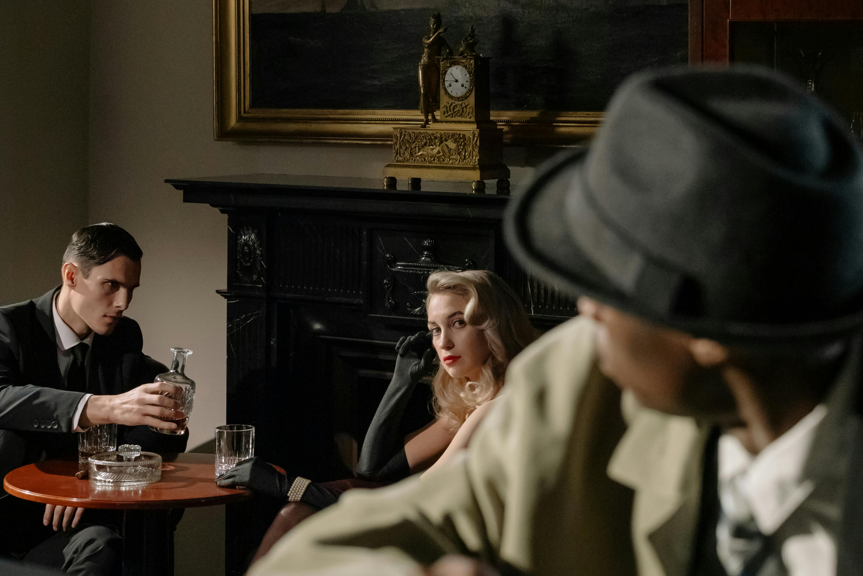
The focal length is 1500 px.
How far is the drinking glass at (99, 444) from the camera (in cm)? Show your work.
Endpoints: (87, 428), (87, 463)
Physical size ≈ 10.5 cm
Size in the image = 463 − 428 = 35 px
Distance from the camera = focal length × physical size ÷ size in the image = 1500 × 10.5 ÷ 35 = 450.0 cm
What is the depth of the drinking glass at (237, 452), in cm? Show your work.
Endpoints: (217, 427), (217, 482)
Physical size ≈ 16.4 cm
Size in the image = 482 − 427 = 55 px
Distance from the camera = focal length × physical size ÷ size in the image = 1500 × 16.4 ÷ 55 = 447.3 cm
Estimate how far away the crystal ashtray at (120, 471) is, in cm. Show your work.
Endpoints: (89, 467), (161, 467)
Physical size ≈ 21.2 cm
Size in the image = 161 − 89 = 72 px
Distance from the camera = focal length × physical size ÷ size in the image = 1500 × 21.2 ÷ 72 = 441.7 cm
